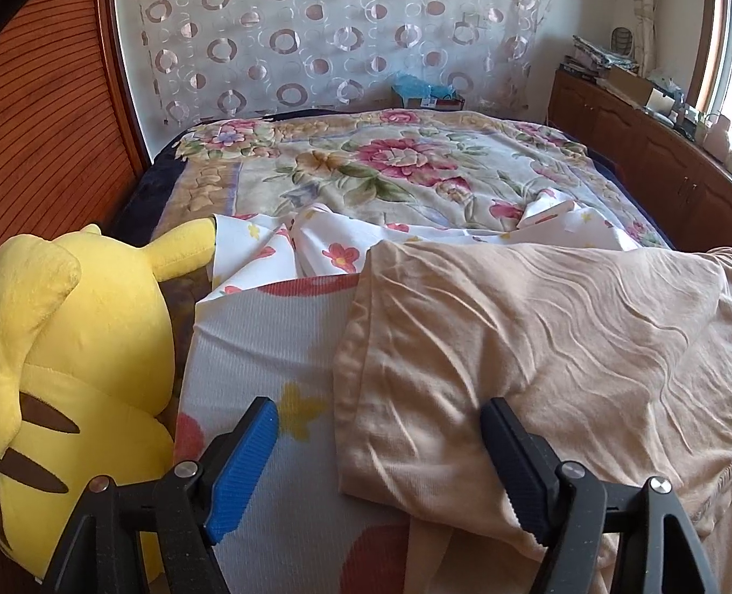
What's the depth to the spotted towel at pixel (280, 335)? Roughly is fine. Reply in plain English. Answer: The spotted towel at pixel (280, 335) is at a depth of 14 centimeters.
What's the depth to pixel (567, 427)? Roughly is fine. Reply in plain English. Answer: Pixel (567, 427) is at a depth of 10 centimeters.
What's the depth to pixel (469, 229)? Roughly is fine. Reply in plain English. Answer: Pixel (469, 229) is at a depth of 60 centimeters.
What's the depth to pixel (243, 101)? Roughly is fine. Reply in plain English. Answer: Pixel (243, 101) is at a depth of 143 centimeters.
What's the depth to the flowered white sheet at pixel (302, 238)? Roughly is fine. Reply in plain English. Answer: The flowered white sheet at pixel (302, 238) is at a depth of 44 centimeters.
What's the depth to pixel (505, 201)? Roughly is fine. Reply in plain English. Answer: Pixel (505, 201) is at a depth of 68 centimeters.
